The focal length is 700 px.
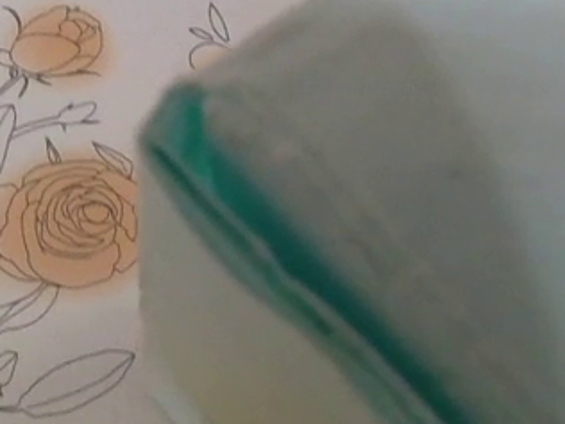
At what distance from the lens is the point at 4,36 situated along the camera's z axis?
148mm

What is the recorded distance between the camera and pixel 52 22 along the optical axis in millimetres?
151

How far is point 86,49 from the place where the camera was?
5.91 inches

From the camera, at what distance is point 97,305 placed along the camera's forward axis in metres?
0.13

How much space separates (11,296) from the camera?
13.0 centimetres

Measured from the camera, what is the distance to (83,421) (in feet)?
0.41

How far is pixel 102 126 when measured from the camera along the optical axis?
14.4cm

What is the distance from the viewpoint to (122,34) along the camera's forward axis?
152mm

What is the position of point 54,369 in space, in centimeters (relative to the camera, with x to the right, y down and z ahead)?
(-4.0, 2.8, 12.6)

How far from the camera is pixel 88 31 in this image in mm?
152

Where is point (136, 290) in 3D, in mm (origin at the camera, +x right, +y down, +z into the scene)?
(-27, 15, 133)
